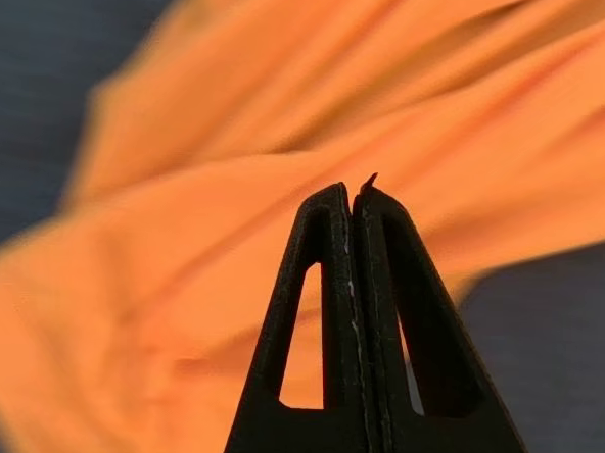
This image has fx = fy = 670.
1. What depth does the camera see point (529, 303) at? Reply in plain English.
The distance between the lens and point (529, 303) is 23.1 cm.
2. What depth does the camera see point (15, 111) at? Reply in plain English.
Point (15, 111) appears at a camera distance of 20.2 cm.
3. How far back from the lens is point (145, 124)? Reply in plain English.
Looking through the camera, point (145, 124) is about 21.1 cm away.
4. Say how far point (98, 84) is from point (15, 111). Reply in plain English.
The vector from point (98, 84) to point (15, 111) has a length of 2.7 cm.
